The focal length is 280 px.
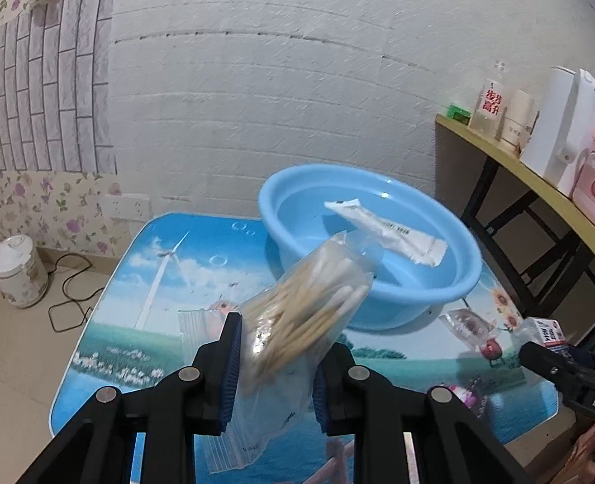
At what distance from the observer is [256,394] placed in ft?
0.307

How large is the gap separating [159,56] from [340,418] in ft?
2.508

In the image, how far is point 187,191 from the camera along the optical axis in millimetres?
757

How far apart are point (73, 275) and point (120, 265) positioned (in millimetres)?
899

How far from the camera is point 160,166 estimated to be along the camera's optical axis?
0.702 metres

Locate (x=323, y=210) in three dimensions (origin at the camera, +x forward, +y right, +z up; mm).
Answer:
(390, 37, 45)

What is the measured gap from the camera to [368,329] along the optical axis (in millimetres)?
279

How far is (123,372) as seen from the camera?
7.32 inches

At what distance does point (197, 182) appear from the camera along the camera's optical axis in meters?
0.744

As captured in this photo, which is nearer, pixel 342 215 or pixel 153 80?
pixel 342 215

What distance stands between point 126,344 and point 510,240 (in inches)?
34.75

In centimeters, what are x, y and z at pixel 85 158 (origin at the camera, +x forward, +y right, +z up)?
(65.0, -65.1, 26.9)

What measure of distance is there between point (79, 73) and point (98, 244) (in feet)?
2.055

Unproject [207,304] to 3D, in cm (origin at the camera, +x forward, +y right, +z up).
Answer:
(27.1, -9.2, -6.4)

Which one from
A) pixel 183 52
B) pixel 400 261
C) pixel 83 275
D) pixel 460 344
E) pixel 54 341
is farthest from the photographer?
pixel 83 275

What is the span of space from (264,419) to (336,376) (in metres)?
0.040

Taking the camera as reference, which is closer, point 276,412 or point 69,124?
point 276,412

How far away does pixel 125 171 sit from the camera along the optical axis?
2.285 feet

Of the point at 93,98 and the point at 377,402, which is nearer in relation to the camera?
the point at 377,402

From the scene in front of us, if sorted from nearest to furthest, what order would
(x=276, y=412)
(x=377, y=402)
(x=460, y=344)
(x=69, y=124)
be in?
1. (x=377, y=402)
2. (x=276, y=412)
3. (x=460, y=344)
4. (x=69, y=124)

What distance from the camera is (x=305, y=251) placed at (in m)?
0.208

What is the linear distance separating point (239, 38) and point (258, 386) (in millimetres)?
690

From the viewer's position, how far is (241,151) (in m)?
0.698
